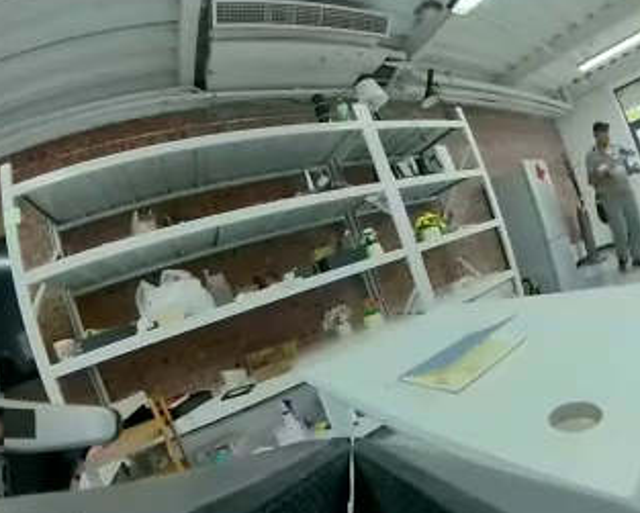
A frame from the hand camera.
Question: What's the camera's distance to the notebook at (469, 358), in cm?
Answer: 51.1 cm

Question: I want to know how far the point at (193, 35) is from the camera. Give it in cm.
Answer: 172.9 cm

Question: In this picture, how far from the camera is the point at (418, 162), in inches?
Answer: 87.4 in

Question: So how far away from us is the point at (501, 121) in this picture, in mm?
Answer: 3715 mm

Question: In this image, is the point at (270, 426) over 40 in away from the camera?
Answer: Yes

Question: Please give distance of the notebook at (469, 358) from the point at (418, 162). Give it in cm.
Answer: 198.6 cm

